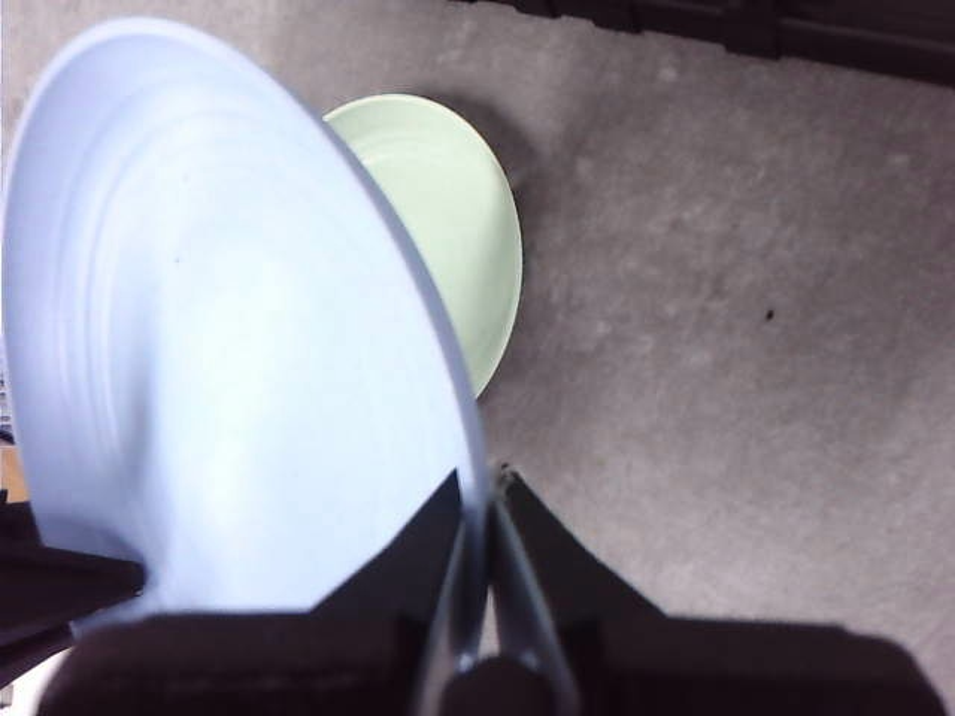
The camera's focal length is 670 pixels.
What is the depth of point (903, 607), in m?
0.265
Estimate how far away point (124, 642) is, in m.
0.054
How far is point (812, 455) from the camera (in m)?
0.283
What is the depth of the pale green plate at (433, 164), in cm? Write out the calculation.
Real size: about 14.7 cm
Edge pixels: (386, 95), (512, 325)
Apparent size = sqrt((512 - 386)^2 + (325 - 95)^2) = 262 px
Distance = focal length * real size / apparent size = 670 * 14.7 / 262 = 37.6 cm
